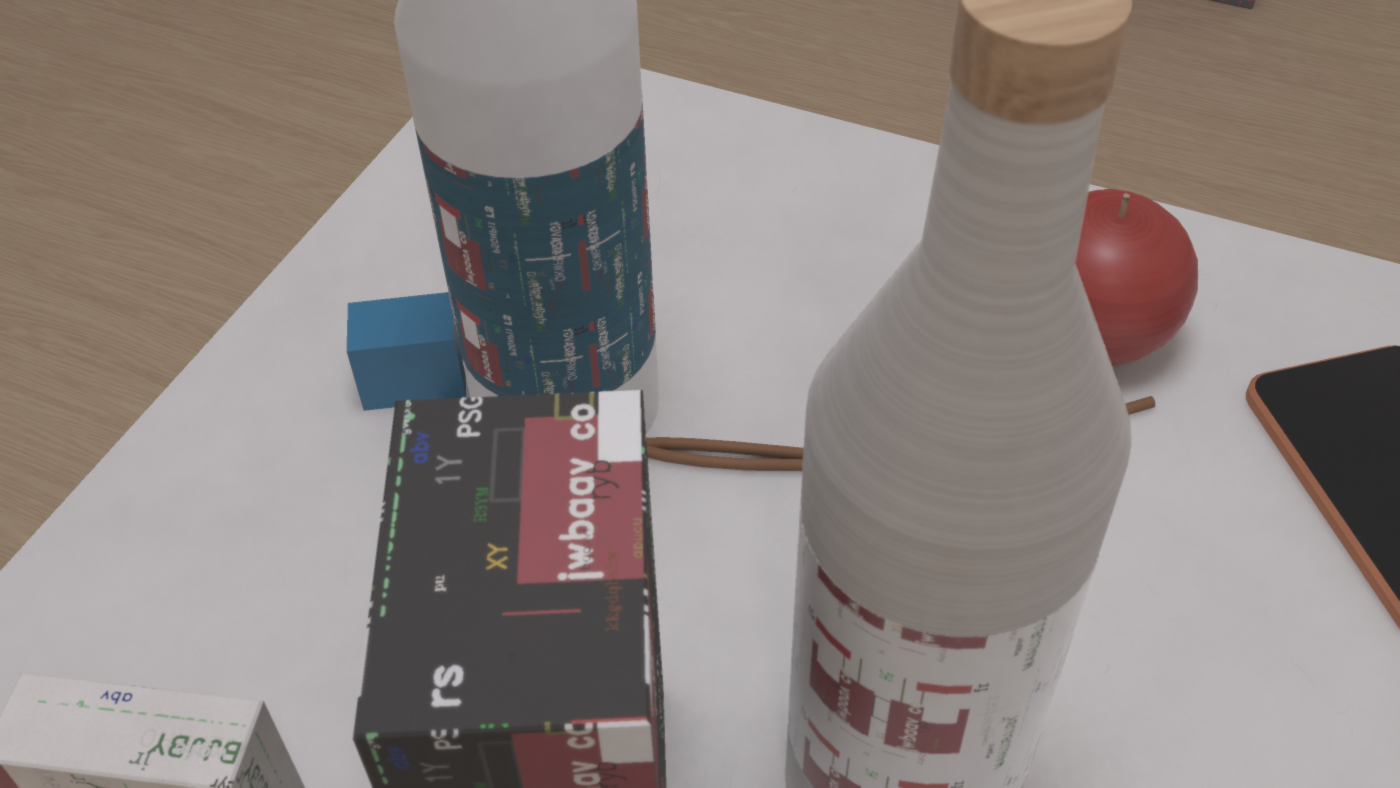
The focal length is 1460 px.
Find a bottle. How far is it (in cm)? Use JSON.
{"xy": [965, 436], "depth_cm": 30.9}
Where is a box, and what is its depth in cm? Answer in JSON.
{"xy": [514, 599], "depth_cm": 34.7}
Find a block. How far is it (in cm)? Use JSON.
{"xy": [404, 350], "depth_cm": 57.3}
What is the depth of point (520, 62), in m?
0.431
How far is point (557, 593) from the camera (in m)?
0.348
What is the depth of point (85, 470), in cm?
139.1
